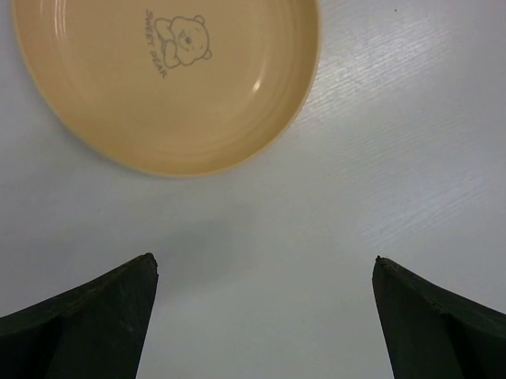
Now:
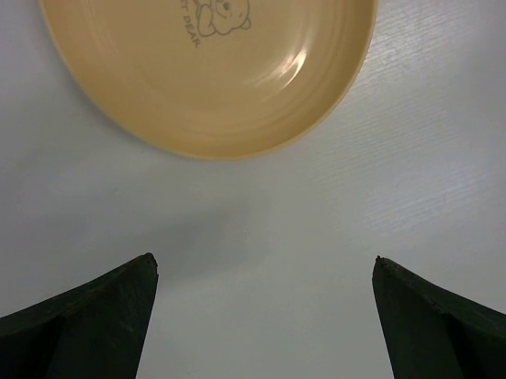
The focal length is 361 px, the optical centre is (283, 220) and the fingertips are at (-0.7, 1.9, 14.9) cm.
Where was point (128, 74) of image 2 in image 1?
[104, 106]
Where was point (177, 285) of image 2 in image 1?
[171, 296]
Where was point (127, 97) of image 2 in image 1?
[105, 127]
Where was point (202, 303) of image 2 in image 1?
[195, 312]
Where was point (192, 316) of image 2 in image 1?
[186, 325]
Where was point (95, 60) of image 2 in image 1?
[74, 97]
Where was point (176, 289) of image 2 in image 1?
[170, 300]
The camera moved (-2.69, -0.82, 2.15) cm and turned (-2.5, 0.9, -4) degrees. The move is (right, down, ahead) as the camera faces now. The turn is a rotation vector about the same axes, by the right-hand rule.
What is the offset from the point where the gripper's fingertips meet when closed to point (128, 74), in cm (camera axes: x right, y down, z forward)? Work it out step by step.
Match in image 1: (104, 106)
Lens distortion: small
Corrected for the turn = (104, 106) rotated by (2.5, -0.9, 4) degrees = (103, 75)
Disparity in x = 103 - 128 = -25 px
Pixels from centre = 103 - 283 = -180 px
Depth = (focal length * move right - pixels from centre * move ahead) / disparity = (361 * (-2.69) - (-180) * 2.15) / (-25) = (-971.09 - (-387)) / (-25) = -584.09 / (-25) = 23.4 cm
Right of the camera ≈ -10.2 cm
Down from the camera ≈ -9.6 cm
Offset = (right, down, depth) - fingertips = (-10.2, -9.6, 23.4) - (-0.7, 1.9, 14.9) = (-9.5, -11.5, 8.5) cm
Between the fingers? no
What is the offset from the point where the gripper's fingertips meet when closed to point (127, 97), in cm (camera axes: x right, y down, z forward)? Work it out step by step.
Match in image 1: (105, 127)
Lens distortion: small
Corrected for the turn = (105, 127) rotated by (2.5, -0.9, 4) degrees = (103, 96)
Disparity in x = 103 - 127 = -24 px
Pixels from centre = 103 - 283 = -180 px
Depth = (focal length * move right - pixels from centre * move ahead) / disparity = (361 * (-2.69) - (-180) * 2.15) / (-24) = (-971.09 - (-387)) / (-24) = -584.09 / (-24) = 24.3 cm
Right of the camera ≈ -10.6 cm
Down from the camera ≈ -8.4 cm
Offset = (right, down, depth) - fingertips = (-10.6, -8.4, 24.3) - (-0.7, 1.9, 14.9) = (-9.9, -10.3, 9.4) cm
Between the fingers? no
